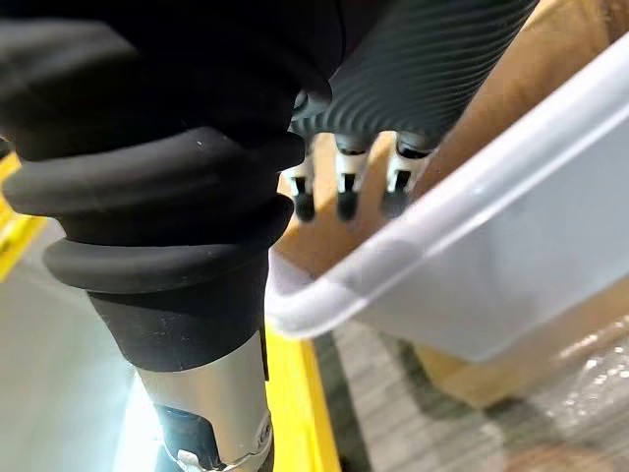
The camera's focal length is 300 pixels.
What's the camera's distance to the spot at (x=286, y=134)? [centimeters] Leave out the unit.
6.3

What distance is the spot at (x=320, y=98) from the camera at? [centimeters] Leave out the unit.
6.8

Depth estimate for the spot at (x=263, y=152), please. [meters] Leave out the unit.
0.056

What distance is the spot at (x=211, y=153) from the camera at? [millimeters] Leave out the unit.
48

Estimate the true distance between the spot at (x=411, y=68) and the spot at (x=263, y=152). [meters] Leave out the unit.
0.050

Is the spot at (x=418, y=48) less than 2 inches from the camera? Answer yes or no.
No.

